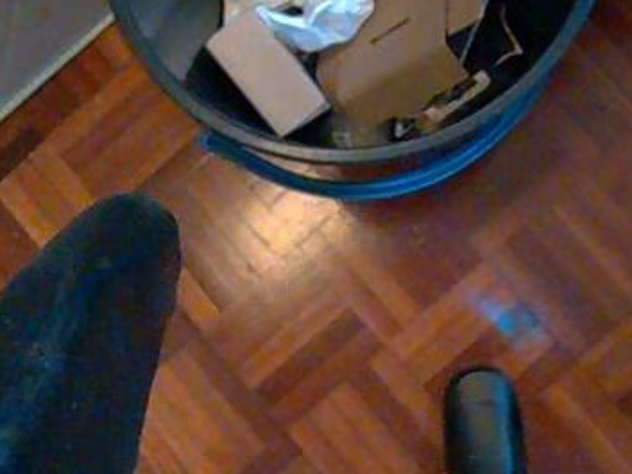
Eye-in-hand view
Operator: I want to know how far the spot at pixel (6, 292) is from the camera. [inches] Round it. Format: JSON
Robot: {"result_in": 3}
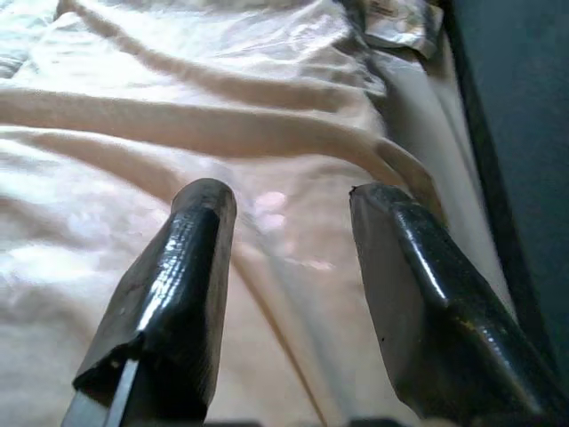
Operator: I want to know how far the spot at pixel (254, 131) is from the camera. [inches] Round it. Format: JSON
Robot: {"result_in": 9}
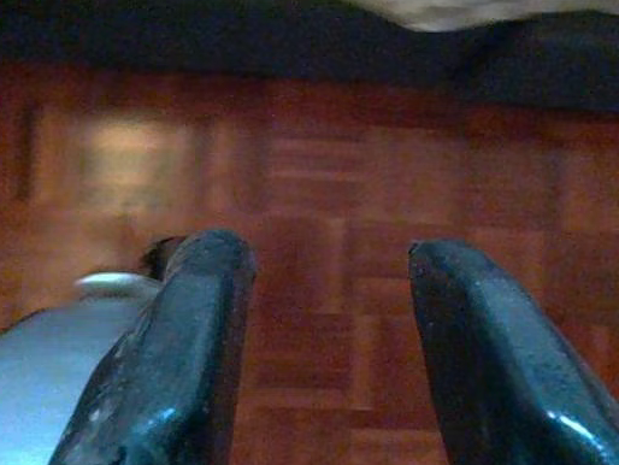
Operator: I want to know how far the spot at pixel (259, 151) is from the camera. [inches] Round it. Format: JSON
Robot: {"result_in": 26}
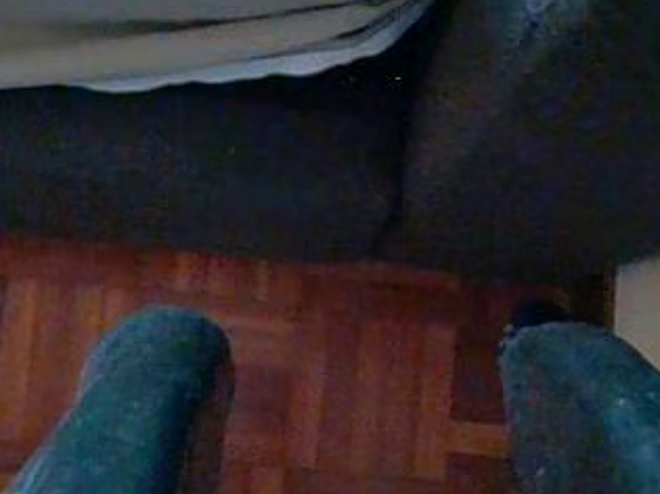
Operator: I want to know how far the spot at pixel (225, 158) is from the camera. [inches] Round it. Format: JSON
Robot: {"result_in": 20}
